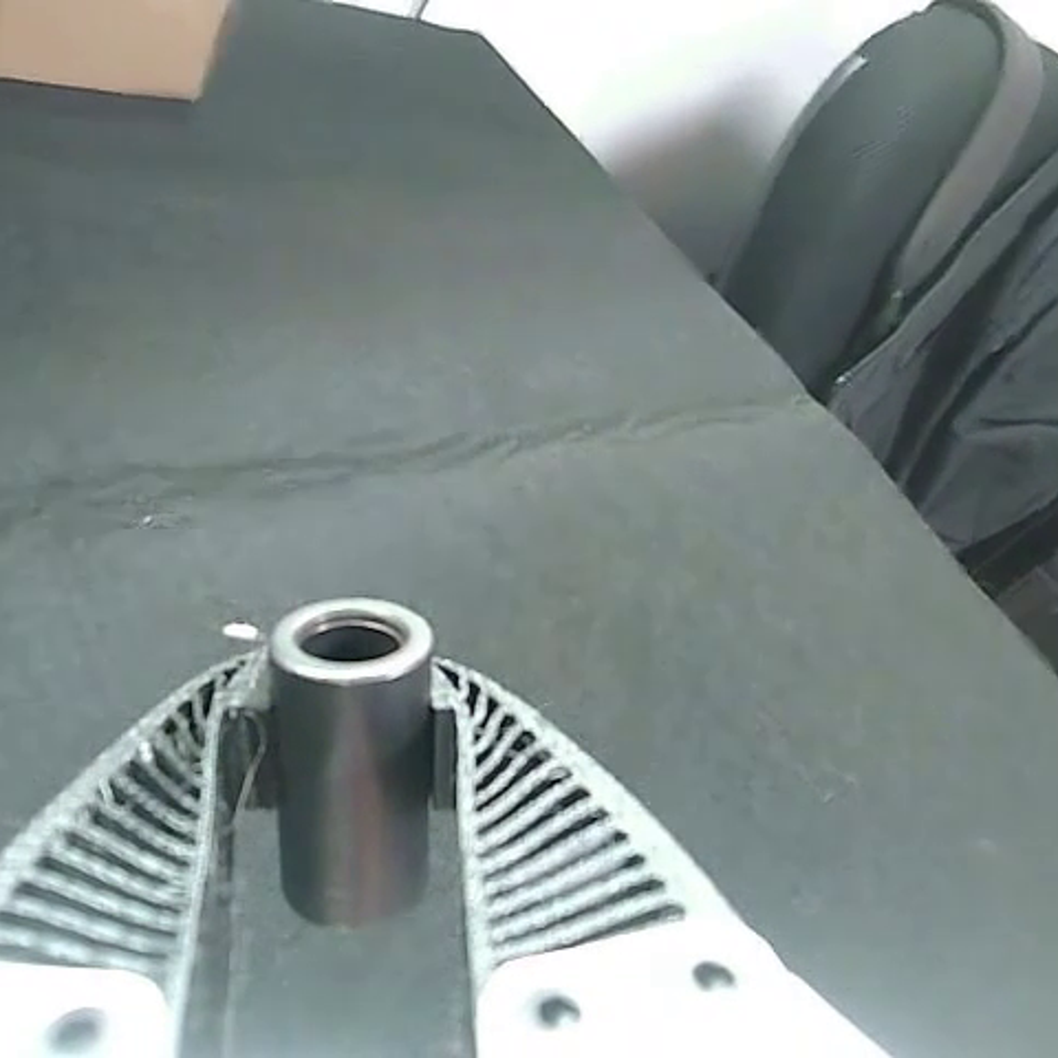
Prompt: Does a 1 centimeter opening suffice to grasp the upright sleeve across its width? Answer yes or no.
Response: no

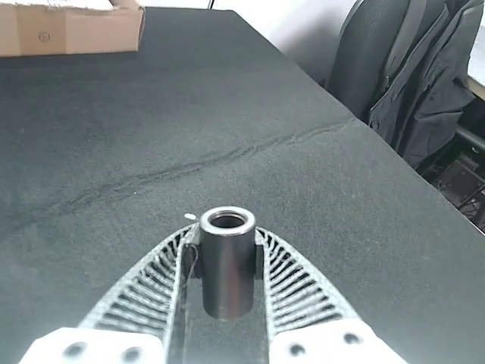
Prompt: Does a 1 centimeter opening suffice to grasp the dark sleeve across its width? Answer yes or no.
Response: no

